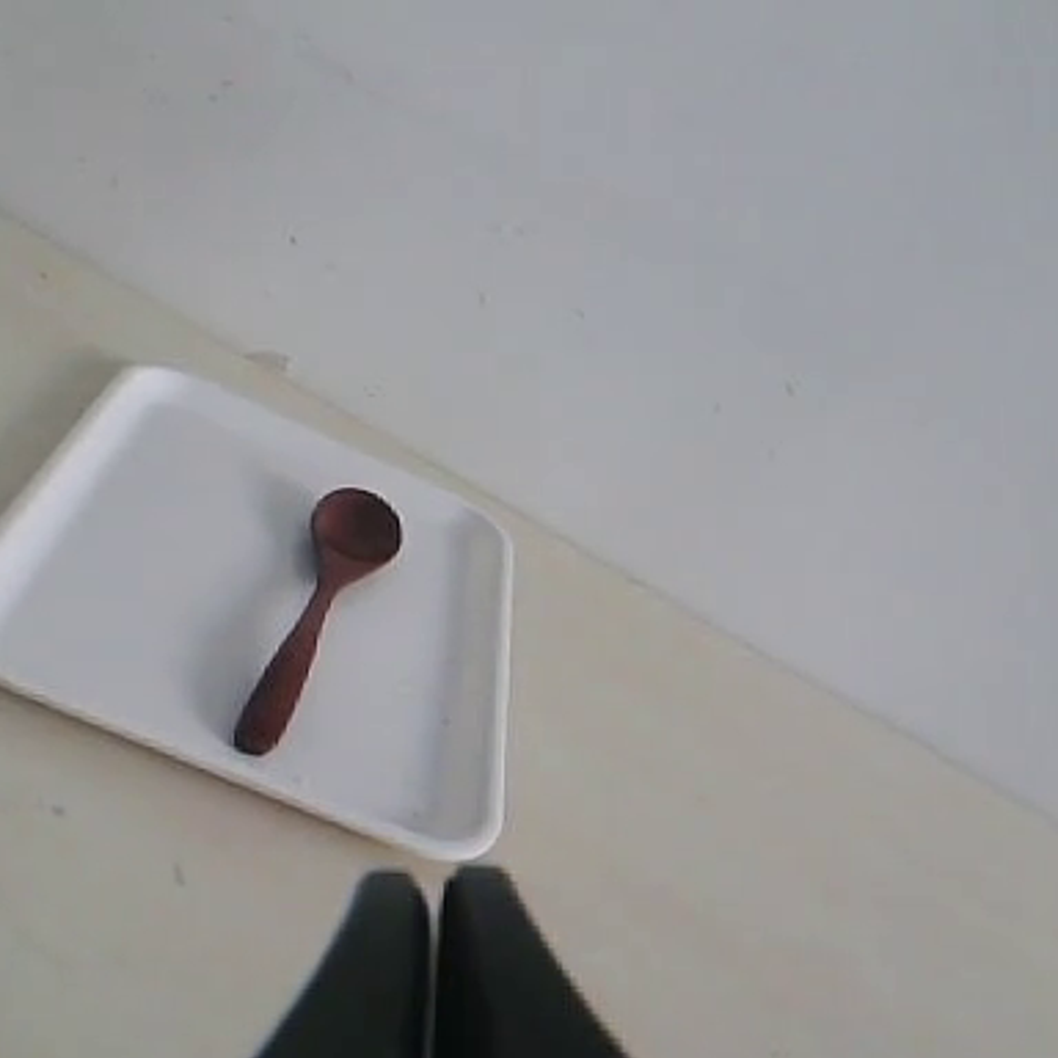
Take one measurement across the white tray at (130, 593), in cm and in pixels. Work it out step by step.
Actual span ≈ 19.5 cm
Edge pixels: (19, 498), (505, 701)
Span in pixels = sqrt((505 - 19)^2 + (701 - 498)^2) = 527 px
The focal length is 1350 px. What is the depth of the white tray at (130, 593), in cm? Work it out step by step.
Distance from the camera = focal length * actual span / span in pixels = 1350 * 19.5 / 527 = 50.0 cm
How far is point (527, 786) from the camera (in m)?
0.505
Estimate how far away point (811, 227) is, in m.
0.598
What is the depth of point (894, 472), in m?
0.635
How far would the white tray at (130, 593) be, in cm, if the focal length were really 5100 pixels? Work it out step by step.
Distance from the camera = focal length * actual span / span in pixels = 5100 * 19.5 / 527 = 188.7 cm
